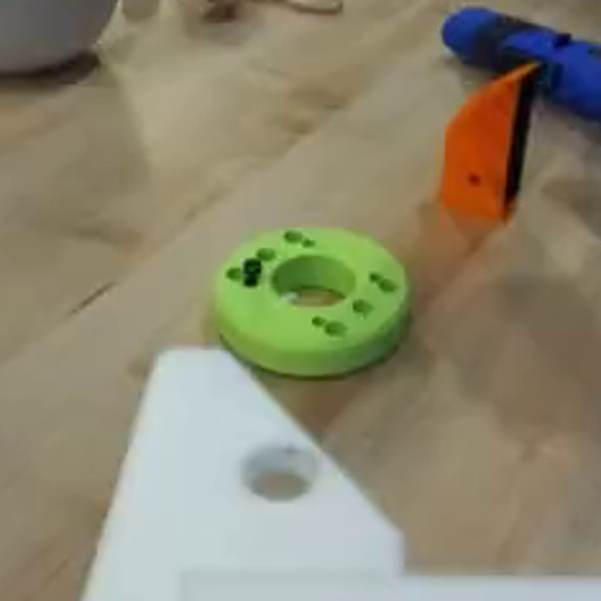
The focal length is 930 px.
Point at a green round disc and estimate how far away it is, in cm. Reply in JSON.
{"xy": [310, 292], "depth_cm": 44.1}
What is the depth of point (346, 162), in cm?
54.4
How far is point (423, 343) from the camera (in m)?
0.42
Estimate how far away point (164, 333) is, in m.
0.42
